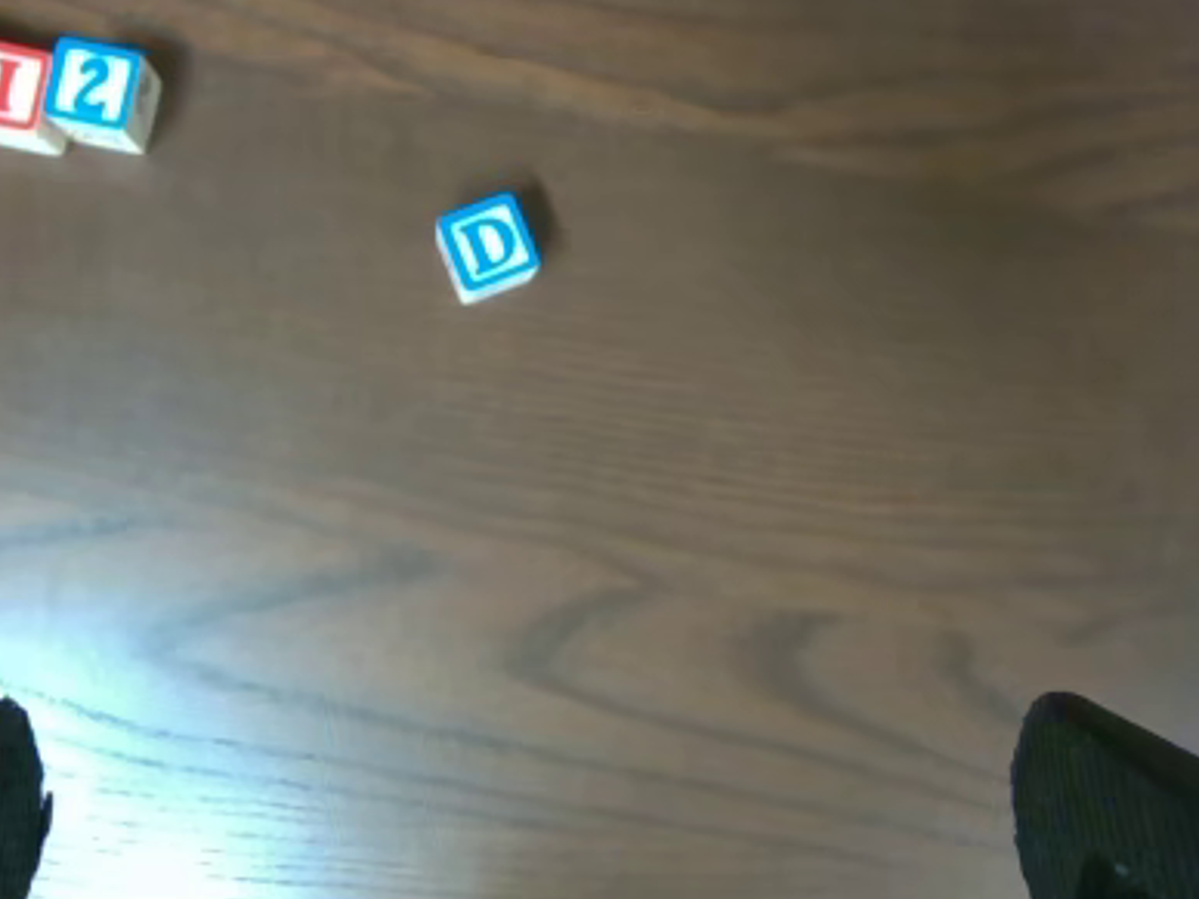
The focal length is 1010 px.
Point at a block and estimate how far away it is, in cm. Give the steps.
Position in the image: (492, 257)
Endpoints: (471, 204), (503, 288)
Apparent size = sqrt((503 - 471)^2 + (288 - 204)^2) = 90 px
Physical size: about 3.2 cm
Distance from the camera = focal length * physical size / apparent size = 1010 * 3.2 / 90 = 35.9 cm
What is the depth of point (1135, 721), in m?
0.409
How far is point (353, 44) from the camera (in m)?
0.393
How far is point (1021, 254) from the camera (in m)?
0.413
